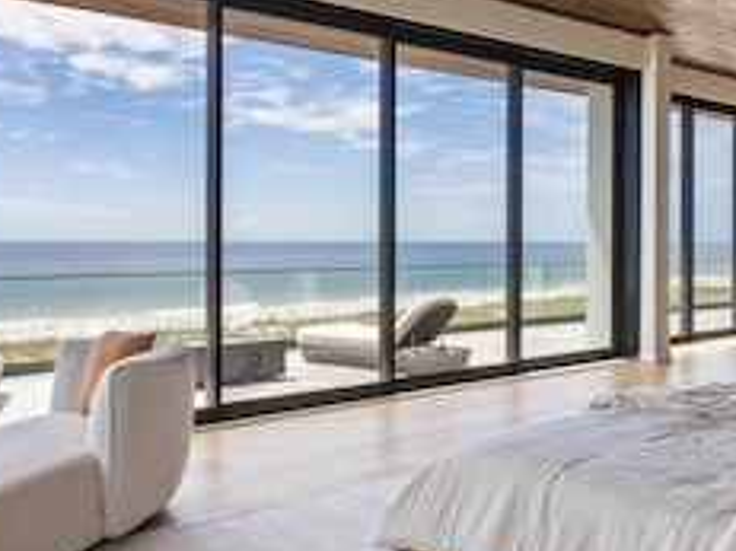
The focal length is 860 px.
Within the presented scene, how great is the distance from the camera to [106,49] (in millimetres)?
5037

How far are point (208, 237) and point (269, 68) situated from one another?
4.05ft

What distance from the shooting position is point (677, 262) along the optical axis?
8859 mm

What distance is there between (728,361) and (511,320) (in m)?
2.32

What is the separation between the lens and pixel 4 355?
15.6ft

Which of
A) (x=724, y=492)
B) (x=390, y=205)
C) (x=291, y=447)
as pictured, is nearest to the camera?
(x=724, y=492)

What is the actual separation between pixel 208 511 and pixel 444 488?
1.21 metres

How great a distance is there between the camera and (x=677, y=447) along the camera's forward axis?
270 centimetres

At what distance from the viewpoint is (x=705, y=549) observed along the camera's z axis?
6.83 feet

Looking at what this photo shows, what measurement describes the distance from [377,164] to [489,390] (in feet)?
5.97

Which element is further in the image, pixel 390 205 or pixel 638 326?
pixel 638 326

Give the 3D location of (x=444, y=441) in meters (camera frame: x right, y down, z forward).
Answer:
(0.42, 0.90, 4.71)

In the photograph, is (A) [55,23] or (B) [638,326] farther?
(B) [638,326]

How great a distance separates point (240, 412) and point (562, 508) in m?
3.08

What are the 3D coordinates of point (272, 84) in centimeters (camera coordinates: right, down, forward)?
(-62, -125, 553)

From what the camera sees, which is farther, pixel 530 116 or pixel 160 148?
pixel 530 116

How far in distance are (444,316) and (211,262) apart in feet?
7.09

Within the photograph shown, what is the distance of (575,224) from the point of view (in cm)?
772

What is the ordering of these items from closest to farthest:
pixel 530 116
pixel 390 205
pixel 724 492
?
1. pixel 724 492
2. pixel 390 205
3. pixel 530 116

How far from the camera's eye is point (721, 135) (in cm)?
927

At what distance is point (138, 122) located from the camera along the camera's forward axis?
535cm

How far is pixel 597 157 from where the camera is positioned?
7.76 metres

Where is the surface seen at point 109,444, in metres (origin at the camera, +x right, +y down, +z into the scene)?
(-0.91, 0.59, 3.03)
